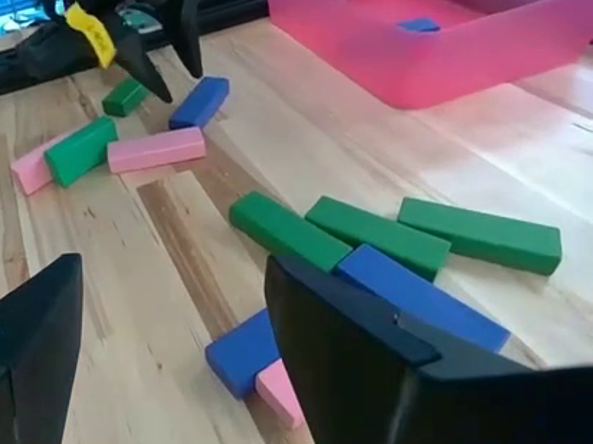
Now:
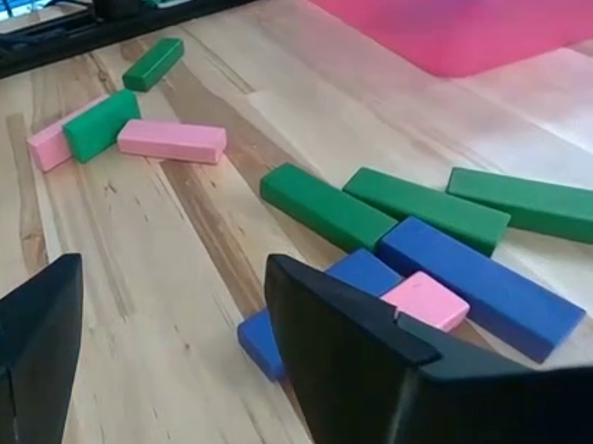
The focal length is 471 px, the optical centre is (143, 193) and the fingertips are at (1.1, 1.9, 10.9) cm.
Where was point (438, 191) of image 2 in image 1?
[390, 220]
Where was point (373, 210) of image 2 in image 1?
[331, 237]
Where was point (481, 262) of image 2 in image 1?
[423, 286]
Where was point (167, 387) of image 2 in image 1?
[141, 405]
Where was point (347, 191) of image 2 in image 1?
[308, 219]
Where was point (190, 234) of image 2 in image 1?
[164, 259]
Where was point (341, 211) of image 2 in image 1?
[303, 238]
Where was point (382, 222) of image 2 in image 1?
[338, 248]
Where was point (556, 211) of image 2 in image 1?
[491, 240]
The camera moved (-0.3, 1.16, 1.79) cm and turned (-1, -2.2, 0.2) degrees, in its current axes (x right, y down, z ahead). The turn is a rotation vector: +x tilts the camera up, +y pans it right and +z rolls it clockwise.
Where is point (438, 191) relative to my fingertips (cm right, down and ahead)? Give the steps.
Same point in image 1: (390, 220)
Lens distortion: small
Without the rotation = (390, 220) rotated by (1, 2.2, -0.2) degrees = (413, 211)
Shift in x = 413 - 438 = -25 px
Pixels from centre = 413 - 143 = 270 px
Depth = (focal length · move right - pixels from centre · move ahead) / shift = (471 · (-0.3) - 270 · 1.79) / (-25) = (-141.3 - 483.3) / (-25) = -624.6 / (-25) = 25.0 cm
Right of the camera = (x - centre x) · depth / focal length = (438 - 143) · 25.0 / 471 = 15.7 cm
Down from the camera = (y - centre y) · depth / focal length = (191 - 193) · 25.0 / 471 = -0.1 cm
From the fingertips = (right, down, depth) - fingertips = (15.7, -0.1, 25.0) - (1.1, 1.9, 10.9) = (14.6, -2.0, 14.1) cm
Is that point where the fingertips would close? no
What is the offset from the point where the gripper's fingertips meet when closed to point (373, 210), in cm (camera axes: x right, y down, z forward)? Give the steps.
Same point in image 1: (331, 237)
Lens distortion: small
Without the rotation = (331, 237) rotated by (1, 2.2, -0.2) degrees = (352, 229)
Shift in x = 352 - 373 = -21 px
Pixels from centre = 352 - 143 = 209 px
Depth = (focal length · move right - pixels from centre · move ahead) / shift = (471 · (-0.3) - 209 · 1.79) / (-21) = (-141.3 - 374.11) / (-21) = -515.41 / (-21) = 24.5 cm
Right of the camera = (x - centre x) · depth / focal length = (373 - 143) · 24.5 / 471 = 12.0 cm
Down from the camera = (y - centre y) · depth / focal length = (210 - 193) · 24.5 / 471 = 0.9 cm
From the fingertips = (right, down, depth) - fingertips = (12.0, 0.9, 24.5) - (1.1, 1.9, 10.9) = (10.9, -1.0, 13.6) cm
Is that point where the fingertips would close? no
